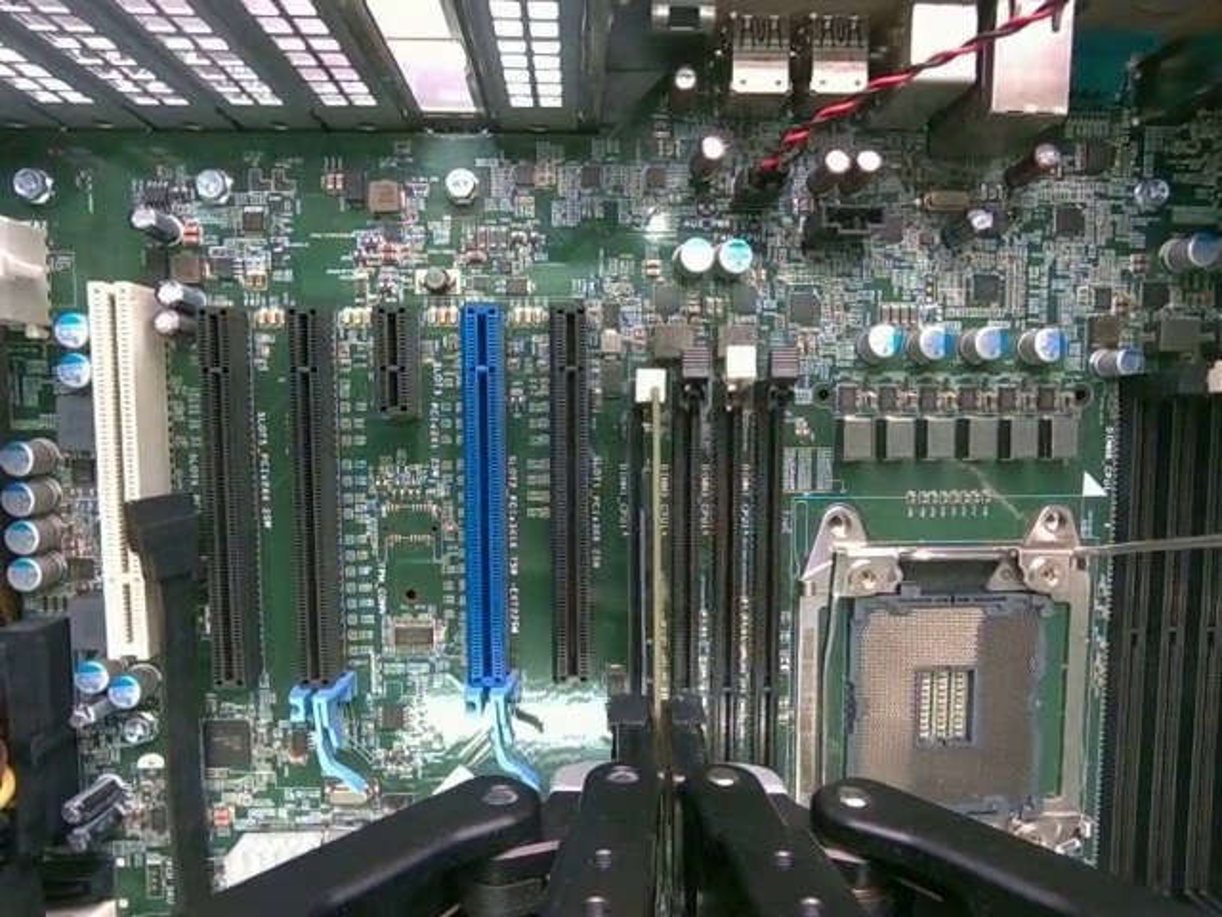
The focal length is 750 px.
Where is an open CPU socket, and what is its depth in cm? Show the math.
Pixel: (944, 698)
Edge pixels: (799, 671), (1086, 675)
Span in pixels = √((1086 − 799)² + (675 − 671)²) = 287 px
Physical span ≈ 7.6 cm
Depth = focal length × physical span / span in pixels = 750 × 7.6 / 287 = 19.9 cm
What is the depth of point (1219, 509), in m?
0.190
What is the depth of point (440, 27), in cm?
13.3
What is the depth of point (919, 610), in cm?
18.9
